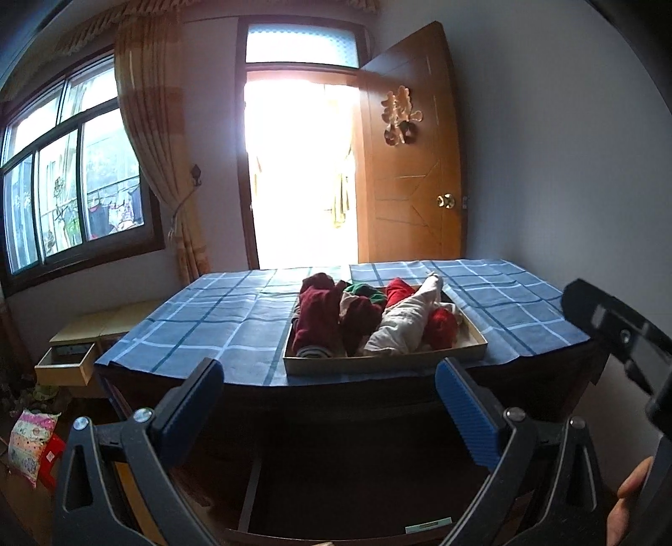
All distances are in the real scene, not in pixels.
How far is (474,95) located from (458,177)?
0.411 meters

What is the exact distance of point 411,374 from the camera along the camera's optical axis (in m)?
0.317

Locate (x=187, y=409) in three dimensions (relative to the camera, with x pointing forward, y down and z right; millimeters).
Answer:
(71, 42, -49)

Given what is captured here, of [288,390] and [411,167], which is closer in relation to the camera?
[288,390]

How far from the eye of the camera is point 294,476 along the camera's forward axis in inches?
12.14

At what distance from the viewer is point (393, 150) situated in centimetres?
122.5

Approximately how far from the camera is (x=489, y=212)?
2.934 feet

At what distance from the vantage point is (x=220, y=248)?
1366 millimetres

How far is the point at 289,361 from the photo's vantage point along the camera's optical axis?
1.096 feet

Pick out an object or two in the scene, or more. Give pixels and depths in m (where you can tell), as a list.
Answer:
- small drawer (67, 363)
- open doorway (297, 177)
- dark open drawer (344, 495)
- shallow tray (378, 363): 0.329 m
- blue checked cloth (201, 318): 0.519 m
- counter (235, 335): 0.450 m

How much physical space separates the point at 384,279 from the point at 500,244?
0.606m

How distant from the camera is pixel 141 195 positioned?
1149 mm

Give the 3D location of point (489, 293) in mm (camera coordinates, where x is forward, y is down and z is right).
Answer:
(545, 16, 388)

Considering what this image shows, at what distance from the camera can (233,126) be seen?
3.888ft

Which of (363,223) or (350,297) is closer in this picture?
(350,297)

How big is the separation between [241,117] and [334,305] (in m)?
1.392

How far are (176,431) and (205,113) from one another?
1611mm

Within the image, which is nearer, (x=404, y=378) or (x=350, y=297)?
(x=404, y=378)
